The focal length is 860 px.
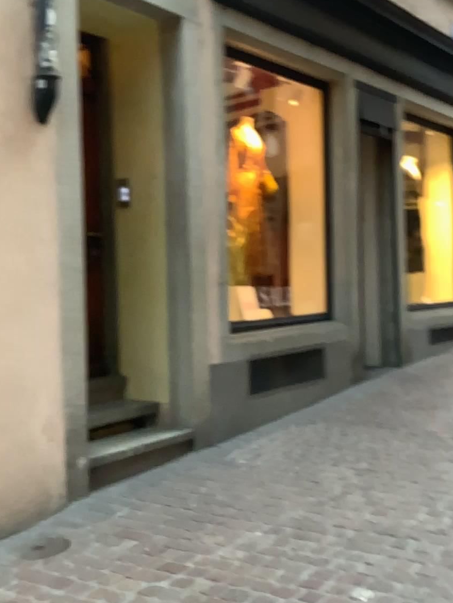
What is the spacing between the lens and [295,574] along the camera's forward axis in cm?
340

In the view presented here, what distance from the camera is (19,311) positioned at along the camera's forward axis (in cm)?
410

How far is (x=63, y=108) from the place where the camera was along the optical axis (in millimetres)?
4231

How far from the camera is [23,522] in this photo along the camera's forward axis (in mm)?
4092

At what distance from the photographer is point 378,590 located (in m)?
3.22

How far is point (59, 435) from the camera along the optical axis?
433cm

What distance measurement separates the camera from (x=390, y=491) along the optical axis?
14.4ft

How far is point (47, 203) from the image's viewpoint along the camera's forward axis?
4.22 meters

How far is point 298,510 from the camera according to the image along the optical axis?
164 inches
